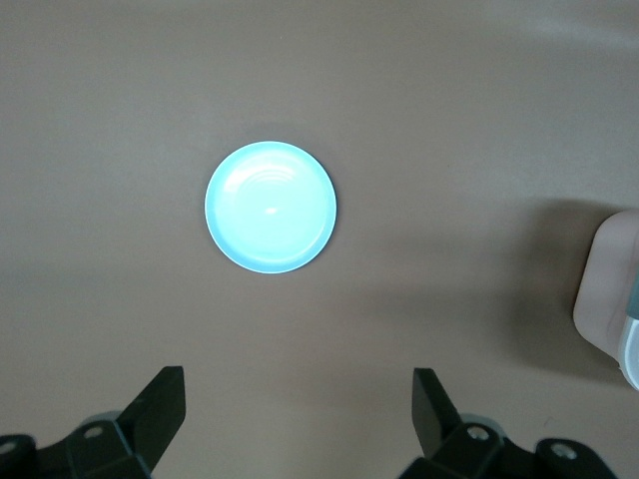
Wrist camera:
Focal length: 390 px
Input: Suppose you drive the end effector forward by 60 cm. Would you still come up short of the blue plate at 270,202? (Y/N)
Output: N
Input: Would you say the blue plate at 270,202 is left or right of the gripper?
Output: The answer is left.
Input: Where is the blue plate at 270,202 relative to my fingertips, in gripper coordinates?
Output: You'd move 6.6 cm to the left, 8.7 cm up and 39.8 cm forward.
